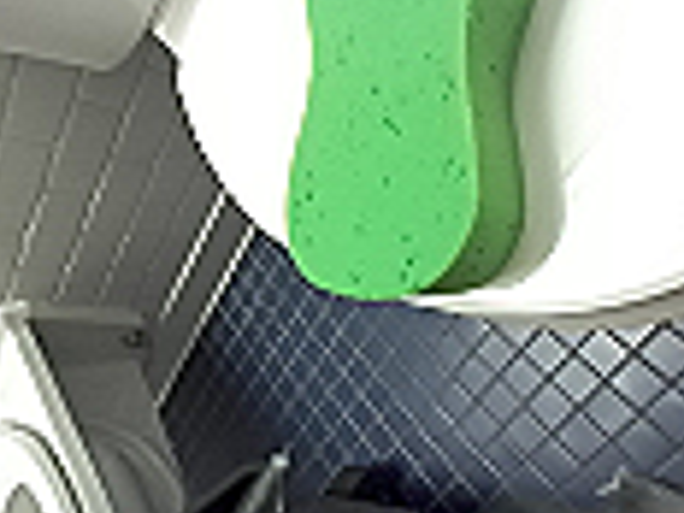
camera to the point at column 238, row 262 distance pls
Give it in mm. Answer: I'd say 1190 mm.
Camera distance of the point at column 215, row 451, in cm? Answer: Roughly 121.3 cm from the viewpoint.
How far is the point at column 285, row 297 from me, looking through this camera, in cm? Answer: 108.4 cm.
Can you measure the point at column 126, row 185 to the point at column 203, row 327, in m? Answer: Somewhere around 0.464 m.
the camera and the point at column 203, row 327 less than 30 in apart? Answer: No.
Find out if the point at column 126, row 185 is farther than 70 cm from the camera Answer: Yes.
